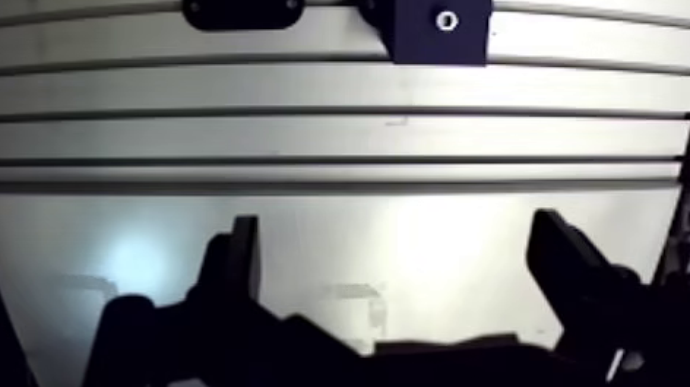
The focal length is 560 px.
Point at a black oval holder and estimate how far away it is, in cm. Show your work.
Location: (243, 3)
Edge pixels: (180, 5), (304, 1)
Apparent size = √((304 − 180)² + (5 − 1)²) = 124 px
Real size ≈ 10.6 cm
Depth = focal length × real size ÷ apparent size = 560 × 10.6 ÷ 124 = 47.9 cm
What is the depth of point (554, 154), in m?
0.521
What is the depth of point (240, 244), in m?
0.147
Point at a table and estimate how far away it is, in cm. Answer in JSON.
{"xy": [310, 130], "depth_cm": 51.9}
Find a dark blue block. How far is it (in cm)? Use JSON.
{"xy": [434, 15], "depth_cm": 39.8}
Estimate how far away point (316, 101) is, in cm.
50.6
